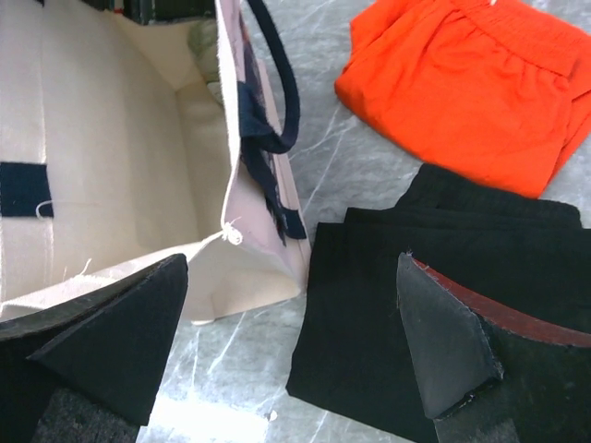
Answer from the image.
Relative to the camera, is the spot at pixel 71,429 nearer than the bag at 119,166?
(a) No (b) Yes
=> (b)
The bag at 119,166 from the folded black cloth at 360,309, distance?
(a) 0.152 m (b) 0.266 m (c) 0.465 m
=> (b)
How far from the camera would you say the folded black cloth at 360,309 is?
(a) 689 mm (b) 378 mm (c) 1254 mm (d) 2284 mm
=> (b)
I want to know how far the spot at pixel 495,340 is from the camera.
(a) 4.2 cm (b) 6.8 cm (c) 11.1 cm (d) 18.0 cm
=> (b)
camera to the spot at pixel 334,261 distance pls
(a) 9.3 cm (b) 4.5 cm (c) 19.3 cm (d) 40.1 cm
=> (d)
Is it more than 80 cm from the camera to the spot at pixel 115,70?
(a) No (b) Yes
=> (a)
